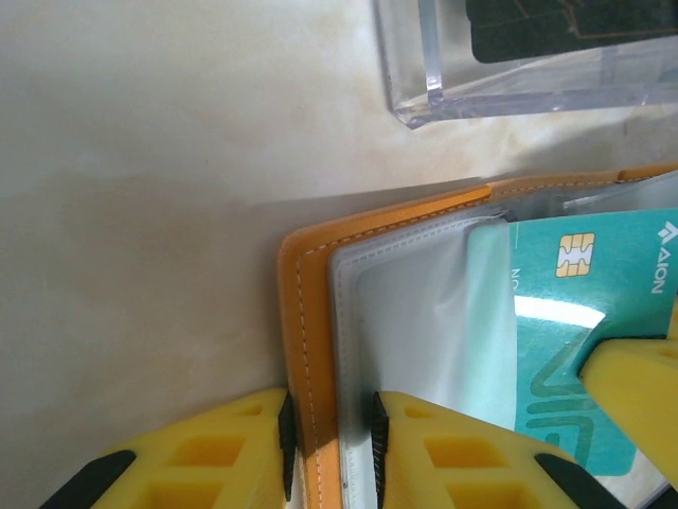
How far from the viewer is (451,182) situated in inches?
3.88

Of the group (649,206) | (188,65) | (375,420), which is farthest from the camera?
(649,206)

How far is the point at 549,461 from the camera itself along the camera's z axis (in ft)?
0.201

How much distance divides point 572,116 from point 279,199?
0.088 meters

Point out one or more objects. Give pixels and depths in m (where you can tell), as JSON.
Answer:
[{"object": "teal card", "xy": [577, 318], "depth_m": 0.109}, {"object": "clear acrylic rack", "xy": [509, 74]}]

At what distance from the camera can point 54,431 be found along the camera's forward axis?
70 mm

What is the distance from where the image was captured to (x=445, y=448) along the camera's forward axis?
0.231 ft

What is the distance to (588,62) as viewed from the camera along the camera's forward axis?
110 mm

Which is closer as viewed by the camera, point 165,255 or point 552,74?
point 165,255

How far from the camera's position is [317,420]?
0.294 ft

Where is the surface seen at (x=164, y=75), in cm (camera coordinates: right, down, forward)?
(-2.5, -2.7, 6.2)

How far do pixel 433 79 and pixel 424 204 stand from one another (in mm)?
26

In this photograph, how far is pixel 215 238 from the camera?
0.243 feet

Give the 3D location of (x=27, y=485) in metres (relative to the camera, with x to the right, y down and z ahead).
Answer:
(-0.052, 0.039, 0.071)

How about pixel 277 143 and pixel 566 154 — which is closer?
pixel 277 143

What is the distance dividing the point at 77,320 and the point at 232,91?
0.045 metres

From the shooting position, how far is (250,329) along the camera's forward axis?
83mm

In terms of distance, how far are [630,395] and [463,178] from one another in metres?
0.069
